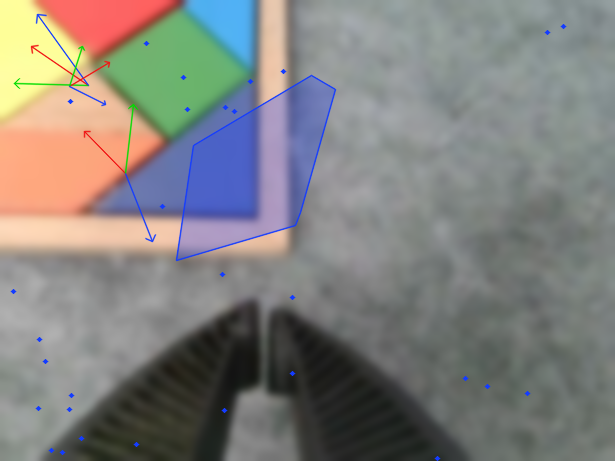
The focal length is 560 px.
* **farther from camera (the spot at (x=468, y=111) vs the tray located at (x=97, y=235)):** The spot at (x=468, y=111)
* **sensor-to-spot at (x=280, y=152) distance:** 176 millimeters
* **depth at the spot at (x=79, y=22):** 178 millimeters
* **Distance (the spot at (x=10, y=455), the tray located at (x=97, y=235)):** 60 millimeters
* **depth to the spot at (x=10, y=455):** 142 millimeters
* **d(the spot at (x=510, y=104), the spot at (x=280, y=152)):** 81 millimeters
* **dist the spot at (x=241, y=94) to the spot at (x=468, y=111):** 76 millimeters
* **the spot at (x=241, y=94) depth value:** 180 millimeters
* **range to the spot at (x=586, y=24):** 206 millimeters
